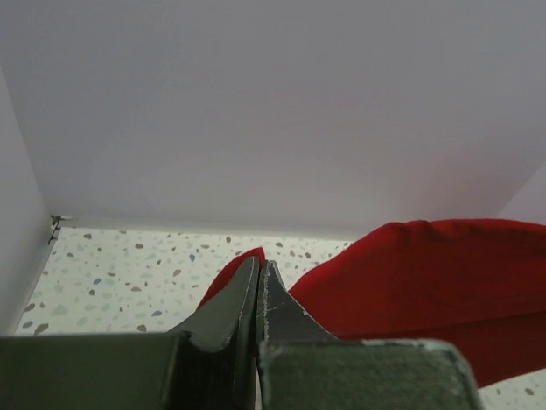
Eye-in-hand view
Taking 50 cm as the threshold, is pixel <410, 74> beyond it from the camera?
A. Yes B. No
A.
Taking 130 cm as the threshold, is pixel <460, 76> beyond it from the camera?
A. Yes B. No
B.
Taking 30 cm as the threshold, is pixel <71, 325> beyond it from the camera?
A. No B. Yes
B.
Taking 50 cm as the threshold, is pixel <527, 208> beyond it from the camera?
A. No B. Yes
B.
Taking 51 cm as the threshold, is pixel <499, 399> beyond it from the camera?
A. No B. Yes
B.
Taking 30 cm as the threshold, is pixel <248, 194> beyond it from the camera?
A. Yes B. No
A.
